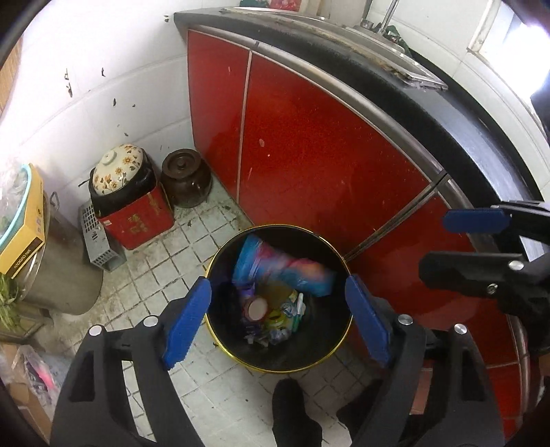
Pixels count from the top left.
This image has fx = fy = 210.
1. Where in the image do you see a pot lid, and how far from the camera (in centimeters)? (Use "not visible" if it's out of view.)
(119, 168), 52.3 cm
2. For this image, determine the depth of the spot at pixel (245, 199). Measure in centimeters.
69.7
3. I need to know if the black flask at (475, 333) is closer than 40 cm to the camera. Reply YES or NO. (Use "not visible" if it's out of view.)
not visible
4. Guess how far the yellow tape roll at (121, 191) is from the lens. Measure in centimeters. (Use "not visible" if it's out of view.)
not visible
